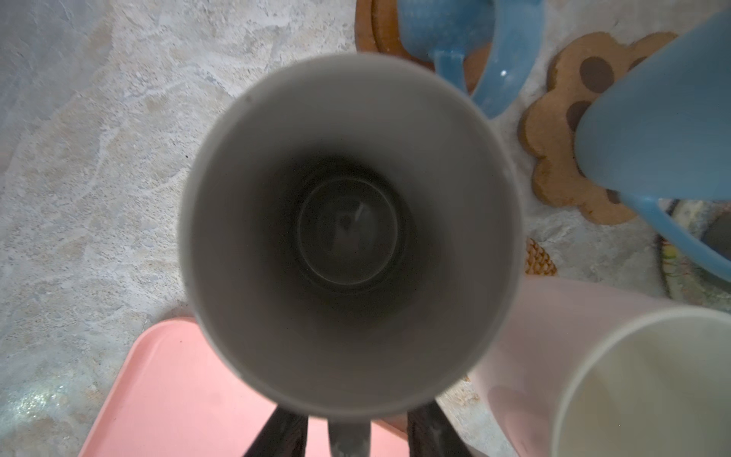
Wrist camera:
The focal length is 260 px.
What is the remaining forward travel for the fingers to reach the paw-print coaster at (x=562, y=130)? 122 millimetres.
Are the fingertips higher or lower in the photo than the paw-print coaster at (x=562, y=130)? Lower.
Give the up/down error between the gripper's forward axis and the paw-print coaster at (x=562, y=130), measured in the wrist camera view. 75 millimetres up.
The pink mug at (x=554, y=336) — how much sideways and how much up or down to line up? 72 millimetres right and 20 millimetres up.
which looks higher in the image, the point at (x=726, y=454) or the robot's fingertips The robot's fingertips.
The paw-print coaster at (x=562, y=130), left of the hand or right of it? Right.
